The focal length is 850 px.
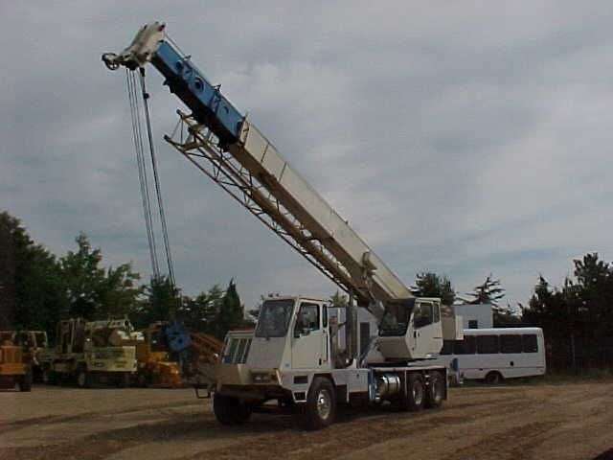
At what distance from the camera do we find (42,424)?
2050 centimetres

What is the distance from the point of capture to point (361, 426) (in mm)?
18594

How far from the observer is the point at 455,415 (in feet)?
69.3

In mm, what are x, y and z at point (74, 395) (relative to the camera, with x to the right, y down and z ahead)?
(-8765, 6235, 32188)

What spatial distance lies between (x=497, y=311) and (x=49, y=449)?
183 feet

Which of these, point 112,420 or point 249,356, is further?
point 112,420

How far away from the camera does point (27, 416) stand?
22.7 metres

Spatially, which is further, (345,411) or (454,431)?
(345,411)

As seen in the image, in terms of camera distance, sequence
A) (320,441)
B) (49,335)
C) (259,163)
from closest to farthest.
(320,441)
(259,163)
(49,335)

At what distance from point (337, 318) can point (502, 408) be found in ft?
19.2

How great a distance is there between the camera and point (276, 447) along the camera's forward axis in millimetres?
15461

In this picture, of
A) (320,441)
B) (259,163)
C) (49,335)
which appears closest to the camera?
(320,441)

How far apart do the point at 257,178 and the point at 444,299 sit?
40.7 meters

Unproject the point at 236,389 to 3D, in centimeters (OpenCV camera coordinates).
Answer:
(-150, 339, 1814)

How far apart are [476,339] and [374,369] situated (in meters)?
19.3

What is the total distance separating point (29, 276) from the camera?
4972 centimetres

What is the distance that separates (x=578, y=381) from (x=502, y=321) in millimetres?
21654

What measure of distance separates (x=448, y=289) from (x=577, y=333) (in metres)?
18.4

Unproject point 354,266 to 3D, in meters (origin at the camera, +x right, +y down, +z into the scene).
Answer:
(1.26, 0.96, 22.19)

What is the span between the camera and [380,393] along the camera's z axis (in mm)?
21031

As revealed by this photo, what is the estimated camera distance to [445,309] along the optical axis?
81.6 feet

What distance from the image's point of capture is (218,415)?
18938 millimetres

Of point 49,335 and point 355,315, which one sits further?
point 49,335
